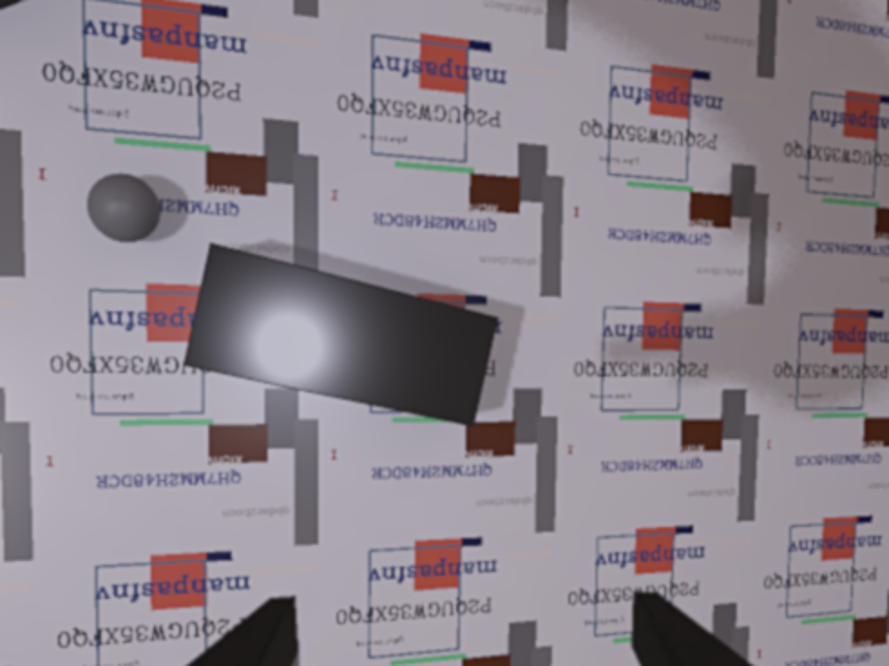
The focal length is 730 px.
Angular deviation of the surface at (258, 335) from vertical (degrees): 90°
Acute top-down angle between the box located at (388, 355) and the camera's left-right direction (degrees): 13°
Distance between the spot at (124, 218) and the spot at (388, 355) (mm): 147 millimeters
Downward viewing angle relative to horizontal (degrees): 76°
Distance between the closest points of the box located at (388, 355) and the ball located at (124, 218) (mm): 30 millimeters
